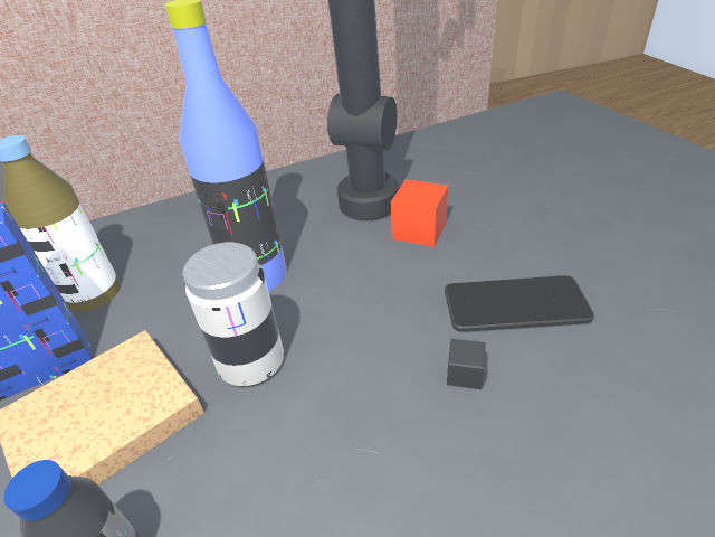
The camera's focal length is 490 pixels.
Which is further into the scene, the block @ (419, 213) or the jar @ (234, 312)?
block
Which object has the greater depth, the phone @ (516, 303) or the surface at (297, 128)?
surface at (297, 128)
Order the surface at (417, 78) and the bottle @ (223, 149) by distance to the camera: which is closest?
bottle @ (223, 149)
Could you work out the distance between the block @ (419, 213) and the bottle @ (223, 149) (cm)? Number only.
24.7
Estimate how far from the lens the surface at (463, 342) is. Use cm. Number only.
45.6
How far away does the surface at (161, 453) sit from the point where this was shot (cm)? Number only.
42.7
Taking 26 centimetres as the threshold, is the surface at (637, 467) beyond it from the camera? Write 1 for yes and 0 for no.
1
